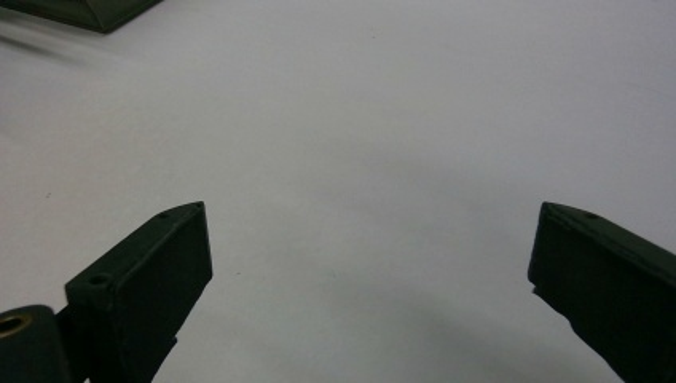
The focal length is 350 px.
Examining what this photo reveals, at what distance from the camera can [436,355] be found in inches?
4.73

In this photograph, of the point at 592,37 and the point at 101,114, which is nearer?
the point at 101,114

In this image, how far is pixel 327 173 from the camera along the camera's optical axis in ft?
0.57

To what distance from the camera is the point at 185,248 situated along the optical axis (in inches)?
3.10

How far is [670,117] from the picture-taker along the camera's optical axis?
0.18 m

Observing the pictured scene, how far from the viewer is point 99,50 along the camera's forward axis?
0.852ft

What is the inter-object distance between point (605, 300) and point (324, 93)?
0.18m

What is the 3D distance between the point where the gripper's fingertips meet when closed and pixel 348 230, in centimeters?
4.2

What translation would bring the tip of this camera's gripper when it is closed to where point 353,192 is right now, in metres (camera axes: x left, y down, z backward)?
(0.001, -0.006, -0.053)

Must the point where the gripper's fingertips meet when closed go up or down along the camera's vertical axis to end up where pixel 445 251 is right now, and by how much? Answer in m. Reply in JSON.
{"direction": "down", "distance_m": 0.018}

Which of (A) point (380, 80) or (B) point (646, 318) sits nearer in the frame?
(B) point (646, 318)

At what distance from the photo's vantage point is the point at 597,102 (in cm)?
19.4

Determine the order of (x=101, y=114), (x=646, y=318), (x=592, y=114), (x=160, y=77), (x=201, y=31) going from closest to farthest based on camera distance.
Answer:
(x=646, y=318) → (x=592, y=114) → (x=101, y=114) → (x=160, y=77) → (x=201, y=31)

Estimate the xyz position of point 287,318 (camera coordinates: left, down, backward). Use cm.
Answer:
(1.9, 4.8, -13.0)

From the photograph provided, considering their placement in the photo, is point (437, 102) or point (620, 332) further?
point (437, 102)

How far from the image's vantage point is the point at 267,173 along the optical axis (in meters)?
0.17

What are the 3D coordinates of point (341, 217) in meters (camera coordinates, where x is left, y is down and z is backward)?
(-0.002, 0.012, -0.157)

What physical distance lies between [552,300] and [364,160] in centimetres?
11.0

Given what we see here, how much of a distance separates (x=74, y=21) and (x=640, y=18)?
428mm

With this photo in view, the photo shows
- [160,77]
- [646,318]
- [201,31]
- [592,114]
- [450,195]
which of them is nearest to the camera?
[646,318]

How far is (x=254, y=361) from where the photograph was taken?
0.12 metres

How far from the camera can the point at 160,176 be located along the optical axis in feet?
0.58

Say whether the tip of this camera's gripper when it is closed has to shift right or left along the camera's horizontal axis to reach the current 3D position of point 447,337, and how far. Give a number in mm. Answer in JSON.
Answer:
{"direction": "right", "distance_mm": 30}

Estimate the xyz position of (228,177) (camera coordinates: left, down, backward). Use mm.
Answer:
(55, -7, -174)

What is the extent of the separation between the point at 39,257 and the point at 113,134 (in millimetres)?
78
